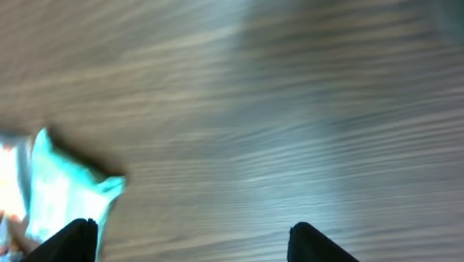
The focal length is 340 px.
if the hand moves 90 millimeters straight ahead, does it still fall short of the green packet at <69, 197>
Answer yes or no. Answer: yes
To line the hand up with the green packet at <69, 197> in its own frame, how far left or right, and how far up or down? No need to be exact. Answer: left by 10 centimeters, down by 10 centimeters
